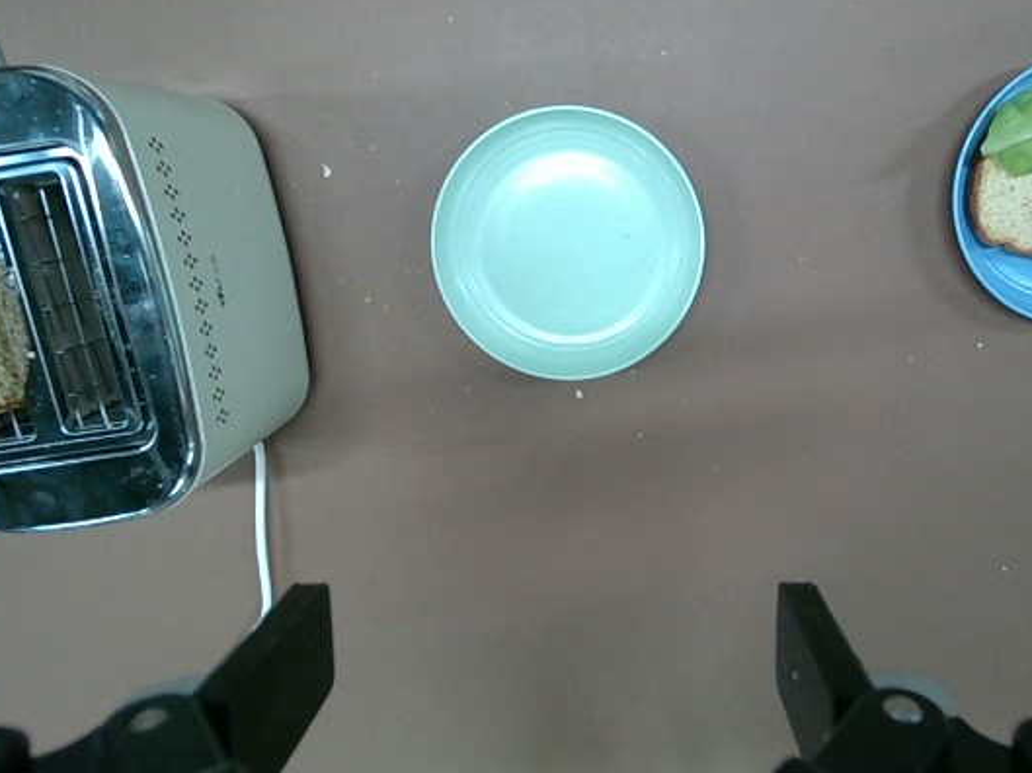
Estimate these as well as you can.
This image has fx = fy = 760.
> Looking at the empty pale green plate seen at 570,241, how wide is it (m)? Roughly is fine. Format: JSON
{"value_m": 0.20}
> Which one is farther, camera-wise: the empty pale green plate seen at 570,241 or the toaster seen at 211,307? Format: JSON
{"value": "empty pale green plate"}
> If you measured straight from the toaster seen at 211,307 to the empty pale green plate seen at 570,241 with a ruler, what would you get (m)? Roughly is fine. Format: JSON
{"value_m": 0.24}
